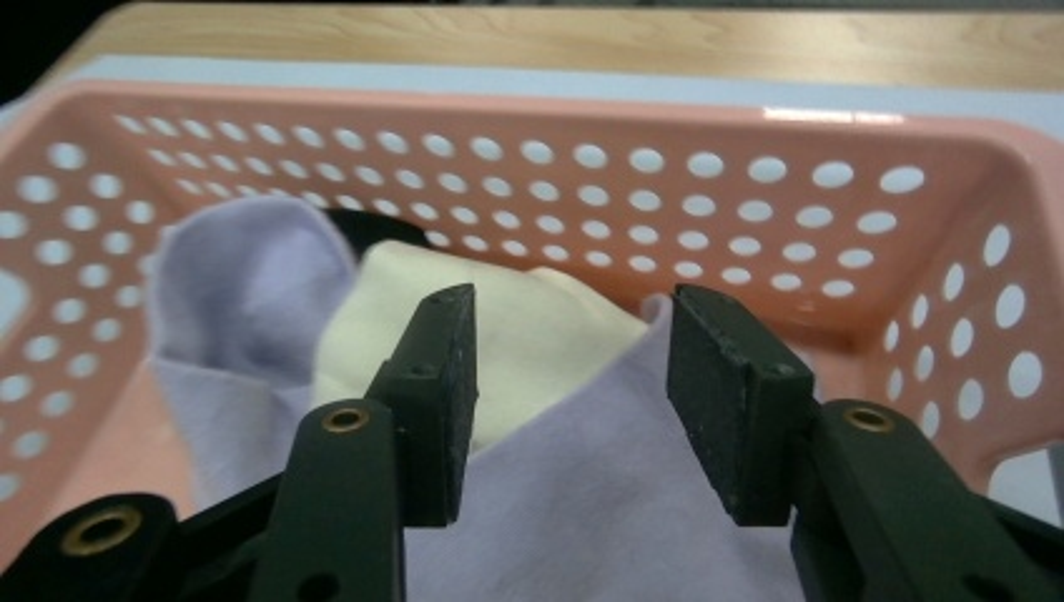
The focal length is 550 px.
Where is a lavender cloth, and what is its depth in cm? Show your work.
Pixel: (252, 274)
Edge pixels: (189, 447), (280, 200)
Apparent size = √((280 − 189)² + (447 − 200)²) = 263 px
Physical size ≈ 7.6 cm
Depth = focal length × physical size / apparent size = 550 × 7.6 / 263 = 15.9 cm
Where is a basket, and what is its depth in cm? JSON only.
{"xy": [869, 219], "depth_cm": 14.0}
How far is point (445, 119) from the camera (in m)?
0.150
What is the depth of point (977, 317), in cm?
12.0
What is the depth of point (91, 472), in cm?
20.1
